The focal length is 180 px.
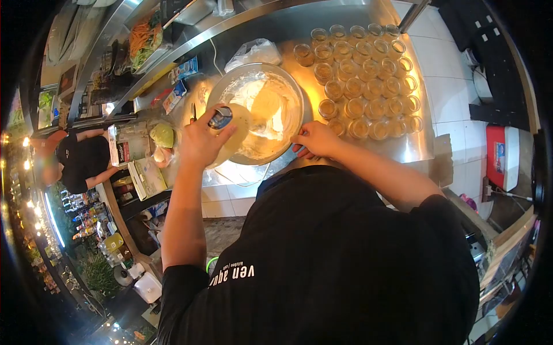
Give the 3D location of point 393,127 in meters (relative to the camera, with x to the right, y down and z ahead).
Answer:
(0.379, -0.153, 0.463)

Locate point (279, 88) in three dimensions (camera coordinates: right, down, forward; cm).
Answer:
(1.5, -27.5, 51.4)

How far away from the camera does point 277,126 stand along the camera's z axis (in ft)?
1.814

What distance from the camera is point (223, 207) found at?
5.718ft

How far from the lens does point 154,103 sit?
0.751m

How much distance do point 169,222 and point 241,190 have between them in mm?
1308

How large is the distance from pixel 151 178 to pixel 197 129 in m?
0.679

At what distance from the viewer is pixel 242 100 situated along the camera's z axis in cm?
57.3

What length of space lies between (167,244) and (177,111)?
2.192 feet

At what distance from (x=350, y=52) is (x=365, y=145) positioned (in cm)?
31.9

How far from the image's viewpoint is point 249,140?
60.2 cm

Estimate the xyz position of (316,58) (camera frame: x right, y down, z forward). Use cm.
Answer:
(13.5, -38.2, 47.8)

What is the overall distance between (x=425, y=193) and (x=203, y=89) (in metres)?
0.836

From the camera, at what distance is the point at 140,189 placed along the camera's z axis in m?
0.717

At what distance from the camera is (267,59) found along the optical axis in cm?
48.9

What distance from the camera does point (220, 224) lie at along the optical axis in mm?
1607

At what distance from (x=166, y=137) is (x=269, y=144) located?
0.525 metres

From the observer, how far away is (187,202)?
34.7cm
